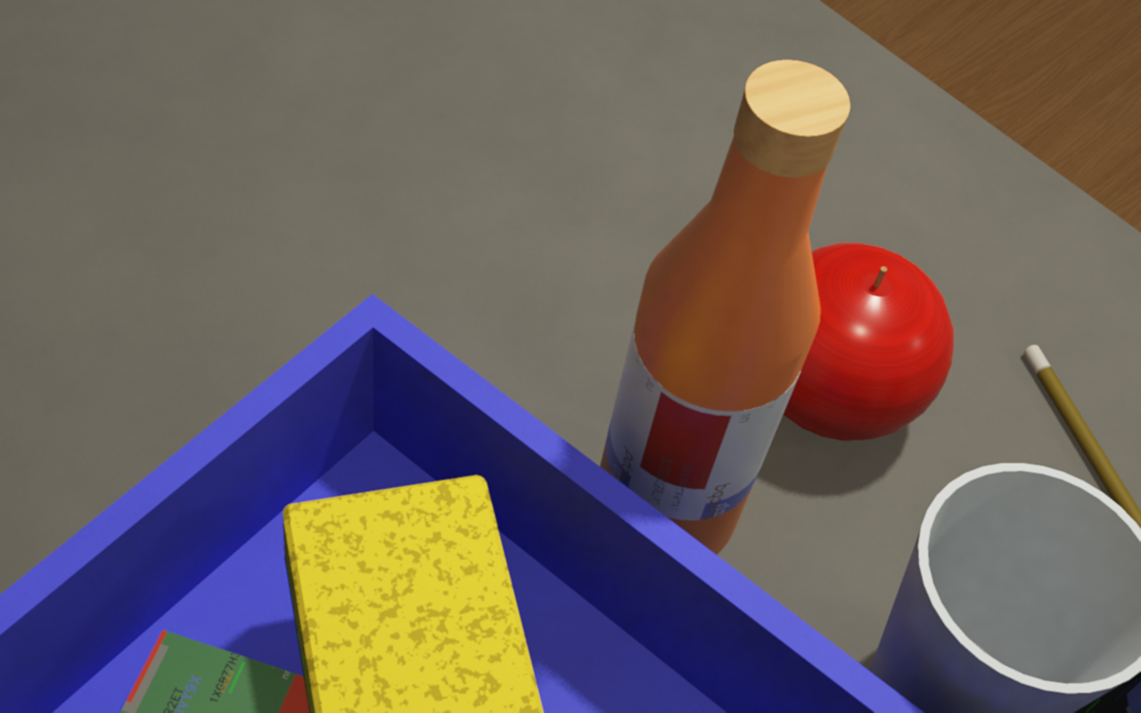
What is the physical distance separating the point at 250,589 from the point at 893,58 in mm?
443

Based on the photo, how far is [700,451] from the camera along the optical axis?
1.657ft

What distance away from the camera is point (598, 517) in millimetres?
513

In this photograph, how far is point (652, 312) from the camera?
1.554ft

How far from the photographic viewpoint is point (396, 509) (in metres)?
0.492

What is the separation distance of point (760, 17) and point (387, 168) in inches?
9.05

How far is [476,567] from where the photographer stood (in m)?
0.484

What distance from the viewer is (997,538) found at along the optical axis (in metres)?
0.524

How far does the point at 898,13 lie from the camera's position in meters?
1.785

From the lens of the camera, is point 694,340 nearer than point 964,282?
Yes

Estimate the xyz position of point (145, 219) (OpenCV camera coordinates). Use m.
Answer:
(-0.191, -0.062, 0.651)

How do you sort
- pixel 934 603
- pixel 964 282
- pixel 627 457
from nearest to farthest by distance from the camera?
pixel 934 603 → pixel 627 457 → pixel 964 282

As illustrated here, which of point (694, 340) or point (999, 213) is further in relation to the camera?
point (999, 213)

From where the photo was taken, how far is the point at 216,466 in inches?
19.80

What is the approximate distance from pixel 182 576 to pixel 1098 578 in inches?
12.95

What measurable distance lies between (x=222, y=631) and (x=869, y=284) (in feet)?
0.929

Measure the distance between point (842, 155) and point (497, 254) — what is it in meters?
0.188

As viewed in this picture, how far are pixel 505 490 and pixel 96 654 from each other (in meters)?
0.158

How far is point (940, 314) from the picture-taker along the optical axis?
58.2cm

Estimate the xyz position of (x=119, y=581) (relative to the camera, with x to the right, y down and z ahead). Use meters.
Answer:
(-0.155, 0.077, 0.496)

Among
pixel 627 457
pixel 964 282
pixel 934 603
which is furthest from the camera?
pixel 964 282

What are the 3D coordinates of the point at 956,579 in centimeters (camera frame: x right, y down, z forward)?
(14.5, 8.4, 54.4)
